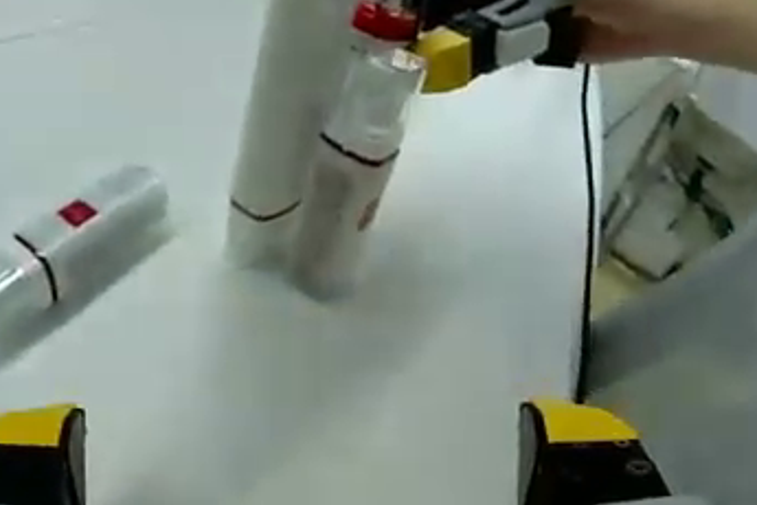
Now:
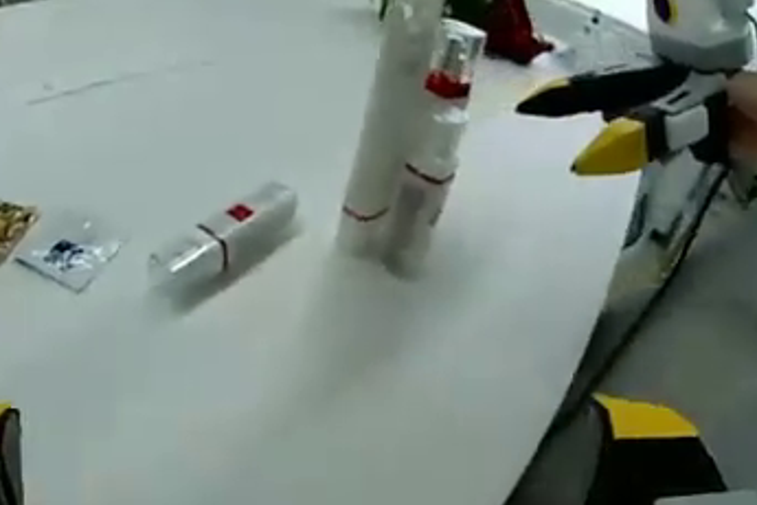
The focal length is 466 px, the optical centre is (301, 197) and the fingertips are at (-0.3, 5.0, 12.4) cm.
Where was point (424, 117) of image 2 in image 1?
[351, 65]
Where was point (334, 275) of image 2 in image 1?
[219, 300]
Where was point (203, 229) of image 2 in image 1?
[21, 241]
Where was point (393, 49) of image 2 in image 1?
out of view
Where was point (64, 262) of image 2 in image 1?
out of view
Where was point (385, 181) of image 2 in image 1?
[291, 161]
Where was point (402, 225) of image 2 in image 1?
[319, 226]
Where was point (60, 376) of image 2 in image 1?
out of view
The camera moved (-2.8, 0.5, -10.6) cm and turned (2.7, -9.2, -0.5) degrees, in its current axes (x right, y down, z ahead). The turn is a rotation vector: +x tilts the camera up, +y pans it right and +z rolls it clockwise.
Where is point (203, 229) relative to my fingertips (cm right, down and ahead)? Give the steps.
Match in image 1: (21, 241)
Lens distortion: too large to triangulate
Depth by eye ≈ 29.6 cm
Right of the camera ≈ -6.4 cm
Down from the camera ≈ 2.1 cm
From the fingertips = (right, down, depth) − fingertips = (-6.4, 2.1, 29.6) − (-0.3, 5.0, 12.4) = (-6.1, -2.9, 17.2) cm
Between the fingers? no
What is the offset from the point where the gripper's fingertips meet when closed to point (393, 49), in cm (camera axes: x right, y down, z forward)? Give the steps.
Match in image 1: out of view, so can't triangulate
Depth by eye ≈ 25.4 cm
Right of the camera ≈ 5.3 cm
Down from the camera ≈ -8.5 cm
From the fingertips = (right, down, depth) − fingertips = (5.3, -8.5, 25.4) − (-0.3, 5.0, 12.4) = (5.6, -13.5, 13.0) cm
Between the fingers? no
